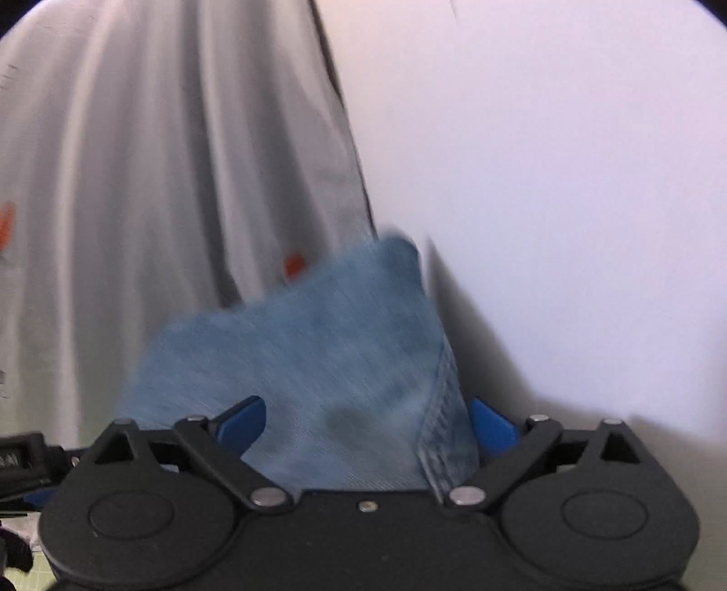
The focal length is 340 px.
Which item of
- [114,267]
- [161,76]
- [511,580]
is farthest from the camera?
[114,267]

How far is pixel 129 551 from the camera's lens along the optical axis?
33 mm

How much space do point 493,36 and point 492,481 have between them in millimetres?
157

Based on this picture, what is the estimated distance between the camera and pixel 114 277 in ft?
0.950

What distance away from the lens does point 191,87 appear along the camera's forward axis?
250 mm

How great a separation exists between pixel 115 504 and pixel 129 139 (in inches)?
13.86

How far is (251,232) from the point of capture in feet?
1.058

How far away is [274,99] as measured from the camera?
0.284 m

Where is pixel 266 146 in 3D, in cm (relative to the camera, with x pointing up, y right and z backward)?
(17.1, -10.5, -30.0)

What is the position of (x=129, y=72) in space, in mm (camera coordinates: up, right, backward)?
(249, -246, -209)

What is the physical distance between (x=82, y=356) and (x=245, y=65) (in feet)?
1.250

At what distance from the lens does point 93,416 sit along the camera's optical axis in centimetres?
33.4

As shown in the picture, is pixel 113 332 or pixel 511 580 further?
pixel 113 332

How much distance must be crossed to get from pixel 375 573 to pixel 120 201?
1.234 ft

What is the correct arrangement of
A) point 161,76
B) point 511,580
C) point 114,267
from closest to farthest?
point 511,580 → point 161,76 → point 114,267

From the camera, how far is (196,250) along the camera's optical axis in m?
0.318

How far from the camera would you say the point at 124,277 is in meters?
0.295

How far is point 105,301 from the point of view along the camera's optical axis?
11.55 inches

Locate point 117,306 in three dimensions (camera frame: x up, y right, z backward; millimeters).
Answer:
(11, -283, -303)

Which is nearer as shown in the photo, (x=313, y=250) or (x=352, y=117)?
(x=352, y=117)

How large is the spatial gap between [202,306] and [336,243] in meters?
0.161

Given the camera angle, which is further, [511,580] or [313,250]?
[313,250]
